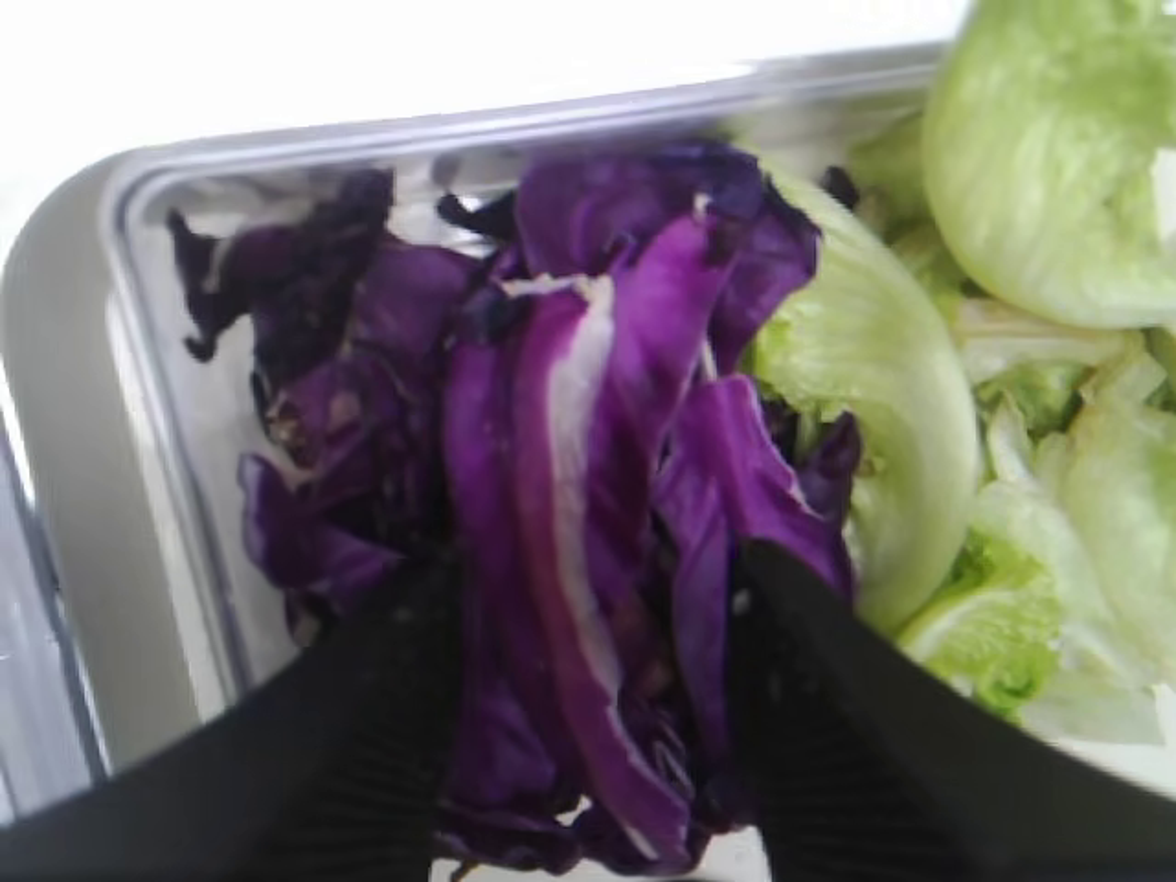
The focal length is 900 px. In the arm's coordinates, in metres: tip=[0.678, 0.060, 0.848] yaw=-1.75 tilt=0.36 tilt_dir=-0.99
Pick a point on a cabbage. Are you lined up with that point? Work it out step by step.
Cabbage: pixel (588, 498)
Going straight down, the gripper lands at: (574, 577)
Offset right in the image ≈ 0.003 m
Offset up in the image ≈ 0.011 m
Image right, in the arm's axes = (cos(yaw), sin(yaw)) = (cos(-1.75), sin(-1.75)) = (-0.178, -0.984)
Image up, in the arm's axes = (-sin(yaw), cos(yaw)) = (0.984, -0.178)
Move = offset right * image right + offset up * image up = 0.003 * (-0.178, -0.984) + 0.011 * (0.984, -0.178) = (0.010, -0.005) m
New position = tip + move = (0.678, 0.060) + (0.010, -0.005) = (0.688, 0.055) m
Length of the move = sqrt(0.010^2 + (-0.005)^2) = 0.011 m
Lined up (within 0.02 m)? 0.011 < 0.02, so yes
